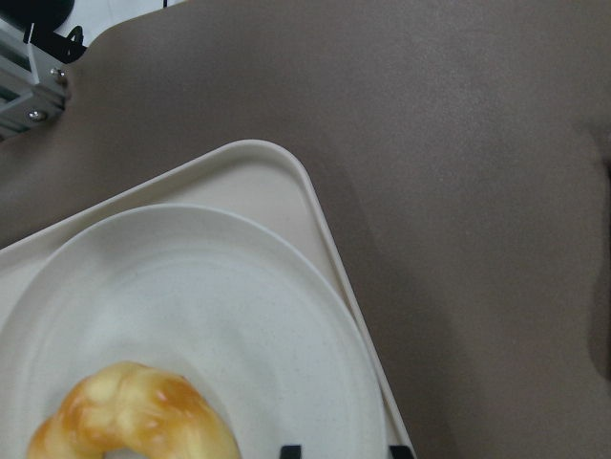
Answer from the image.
How far away does the point at (364, 191) sit from the point where this was shot in cm? Roughly is fine. Number only. -> 22
How far away does the point at (307, 384) sit from the point where this was shot in cm? Roughly is fine. Number only. -> 20
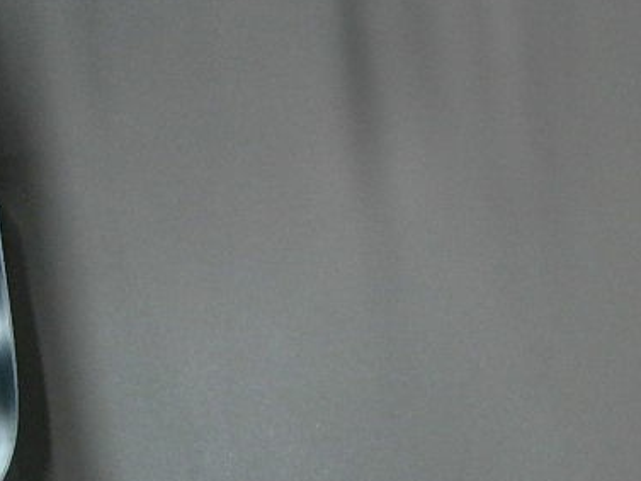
How far away does the point at (175, 75) sit from the point where this was shot in cm? Roughly is fine. Number only. -> 32
How far away does the point at (269, 135) sit from the point where this was shot in cm? Roughly is fine. Number only. -> 32
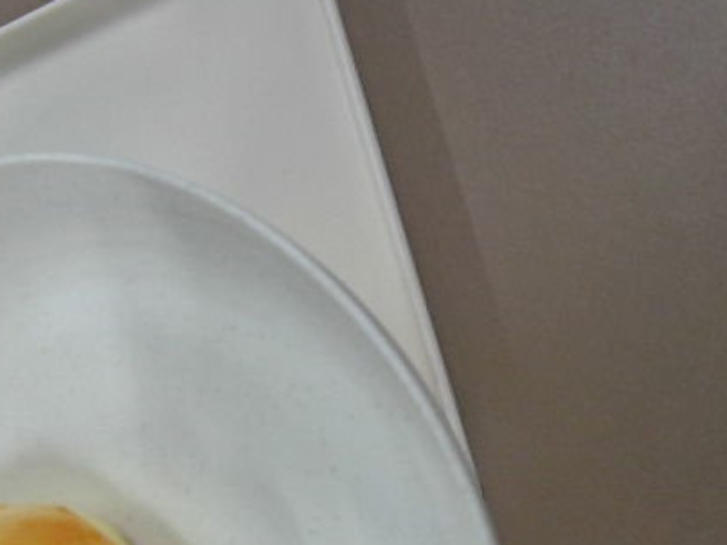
How far away does the point at (416, 310) sit from the point where this was shot in cm? Roughly is fine. Number only. -> 25
How far away does the point at (62, 150) sit from the point where this was shot in cm? Roughly is fine. Number only. -> 31
